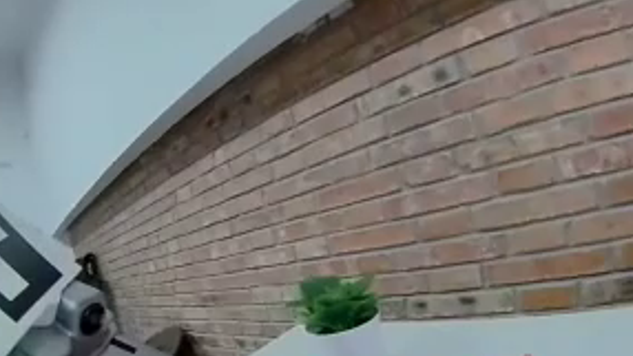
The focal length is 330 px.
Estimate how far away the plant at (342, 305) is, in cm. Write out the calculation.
True size ~ 11.8 cm
Opposite edges: (293, 305), (377, 305)
Size in pixels = 377 - 293 = 84 px
Depth = focal length * true size / size in pixels = 330 * 11.8 / 84 = 46.4 cm
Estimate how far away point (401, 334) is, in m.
0.59
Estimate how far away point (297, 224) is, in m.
0.93
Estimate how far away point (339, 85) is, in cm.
76.4
